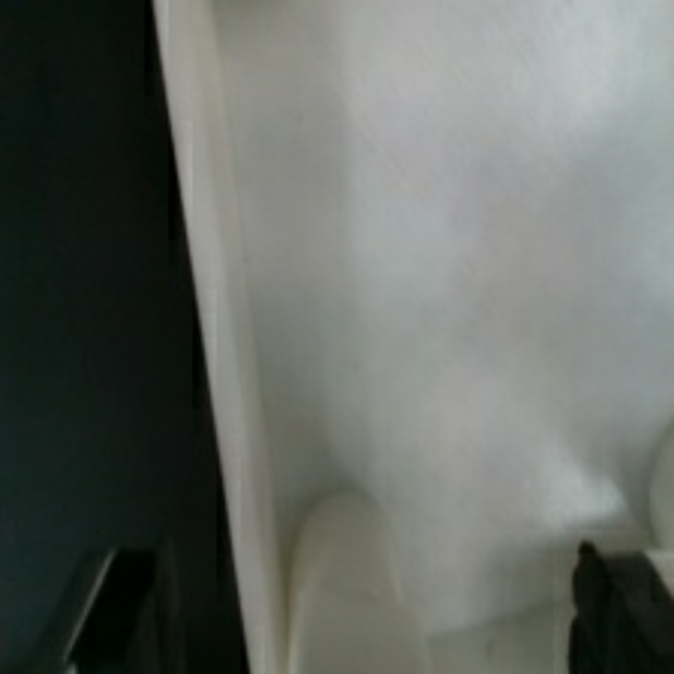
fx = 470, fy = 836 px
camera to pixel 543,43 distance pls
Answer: 0.124m
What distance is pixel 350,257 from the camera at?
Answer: 0.131m
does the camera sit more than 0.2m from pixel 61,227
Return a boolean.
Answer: False
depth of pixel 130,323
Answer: 0.132m
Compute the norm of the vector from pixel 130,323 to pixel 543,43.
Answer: 0.118m
